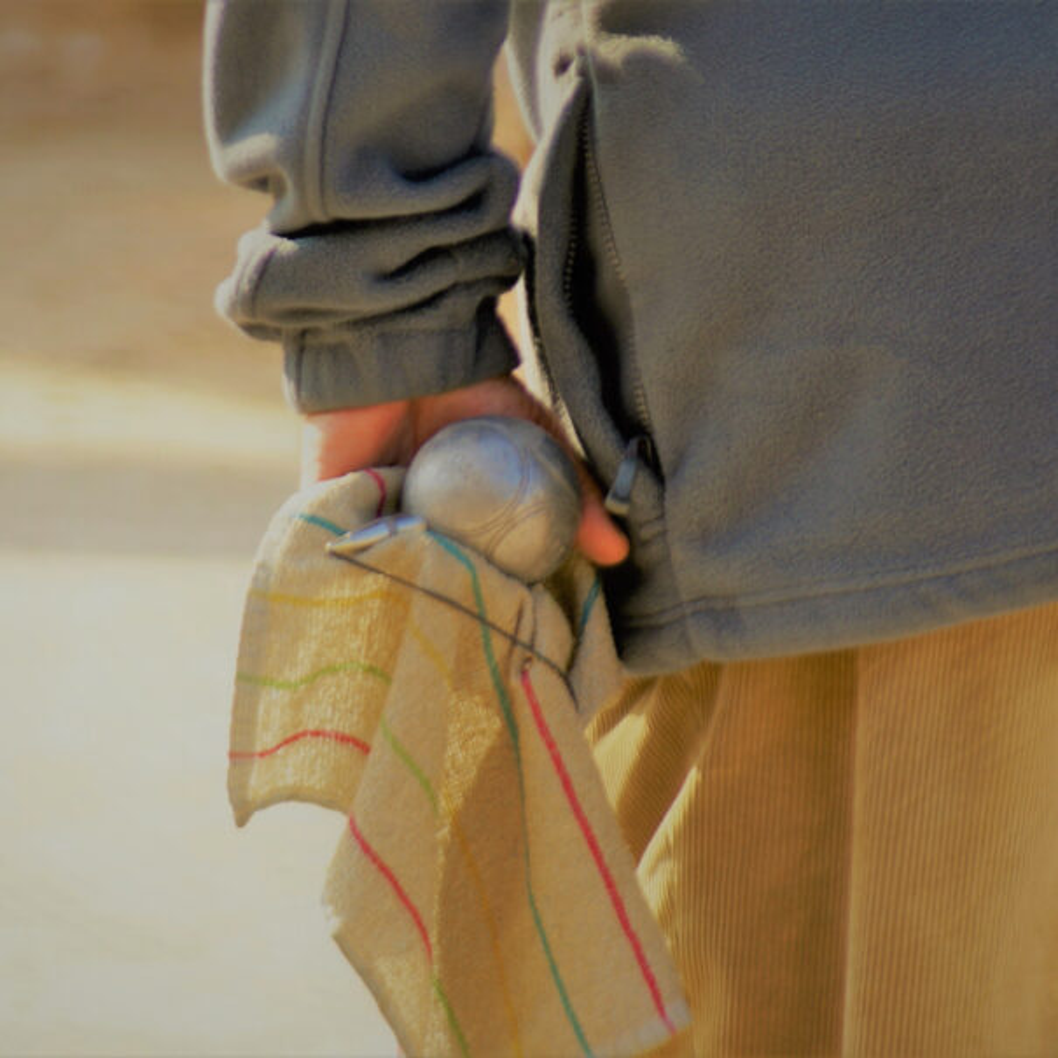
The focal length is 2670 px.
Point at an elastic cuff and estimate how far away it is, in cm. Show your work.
Position in the image: (392, 364)
Edge pixels: (285, 376), (515, 348)
Size in the image = sqrt((515 - 285)^2 + (376 - 348)^2) = 232 px
True size: about 9.7 cm
Distance from the camera = focal length * true size / size in the image = 2670 * 9.7 / 232 = 111.6 cm
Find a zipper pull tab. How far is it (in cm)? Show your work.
Position in the image: (626, 476)
Edge pixels: (614, 515), (642, 434)
Size in the image = sqrt((642 - 614)^2 + (515 - 434)^2) = 86 px
True size: about 3.6 cm
Distance from the camera = focal length * true size / size in the image = 2670 * 3.6 / 86 = 111.8 cm
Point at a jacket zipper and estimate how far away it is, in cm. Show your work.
Position in the image: (639, 397)
Edge pixels: (583, 114), (625, 516)
Size in the image = sqrt((625 - 583)^2 + (516 - 114)^2) = 404 px
True size: about 17.0 cm
Distance from the camera = focal length * true size / size in the image = 2670 * 17.0 / 404 = 112.4 cm
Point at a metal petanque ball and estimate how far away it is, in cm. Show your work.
Position in the image: (499, 492)
Edge pixels: (420, 448), (574, 535)
Size in the image = sqrt((574 - 420)^2 + (535 - 448)^2) = 177 px
True size: about 7.3 cm
Distance from the camera = focal length * true size / size in the image = 2670 * 7.3 / 177 = 110.1 cm
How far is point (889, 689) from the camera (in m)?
1.123
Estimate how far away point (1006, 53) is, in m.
1.069
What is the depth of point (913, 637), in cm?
111.5
